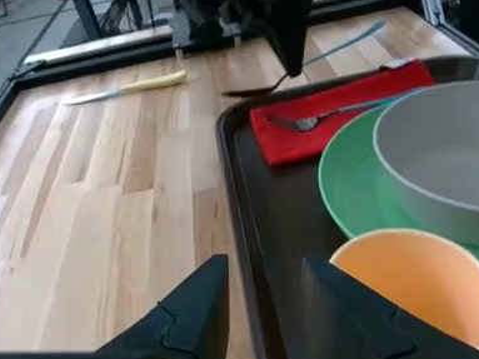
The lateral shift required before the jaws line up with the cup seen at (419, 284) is 10.5 centimeters right.
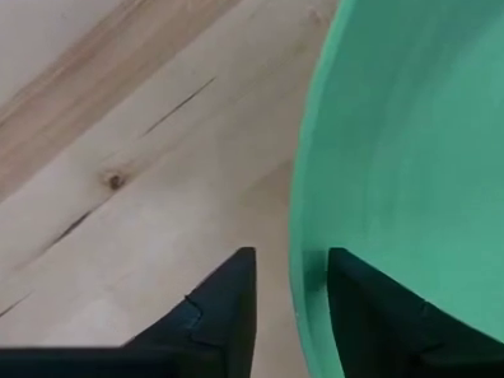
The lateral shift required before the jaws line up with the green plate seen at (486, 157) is 5.4 centimeters right.
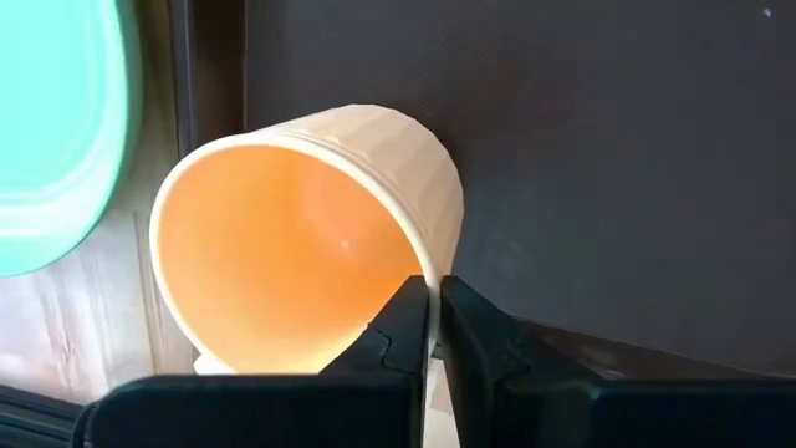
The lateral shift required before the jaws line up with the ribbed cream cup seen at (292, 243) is 5.7 centimeters left.
